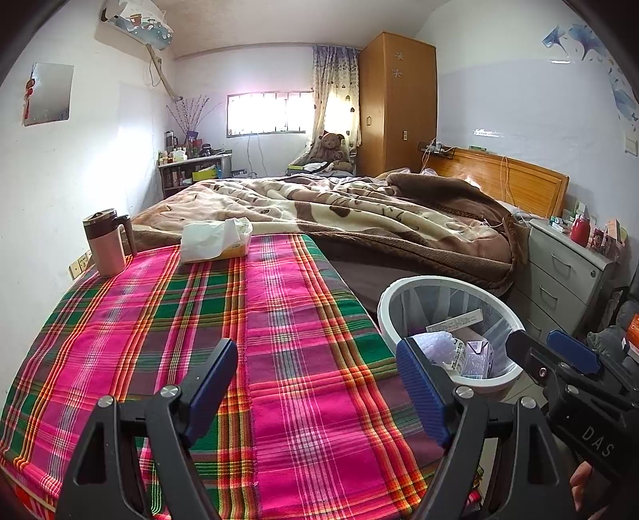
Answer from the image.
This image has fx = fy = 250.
How far does the point at (x=362, y=143) lie from the point of view of this shot? A rough figure will do. Tell me briefly.
2374mm from the camera.
Point to the plaid tablecloth, then give the depth in mm. If it isn't there, say "skip".
(x=279, y=340), 280mm
Between the point at (x=239, y=157) and the point at (x=254, y=439), which is further from where the shot was taken? Tell me briefly.
The point at (x=239, y=157) lies farther out.
